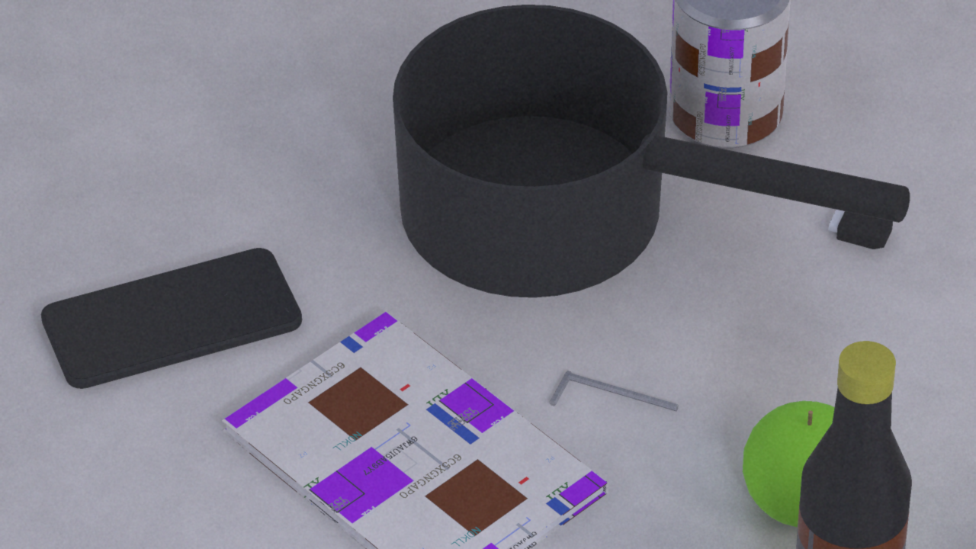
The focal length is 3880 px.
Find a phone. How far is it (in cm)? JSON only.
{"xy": [170, 318], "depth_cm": 238.4}
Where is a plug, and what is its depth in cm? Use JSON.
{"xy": [861, 229], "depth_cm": 242.9}
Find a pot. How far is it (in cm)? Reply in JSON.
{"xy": [554, 130], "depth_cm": 250.8}
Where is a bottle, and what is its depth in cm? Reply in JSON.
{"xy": [857, 463], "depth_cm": 207.7}
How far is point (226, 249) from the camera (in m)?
2.438
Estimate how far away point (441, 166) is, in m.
2.352
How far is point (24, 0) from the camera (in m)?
2.608
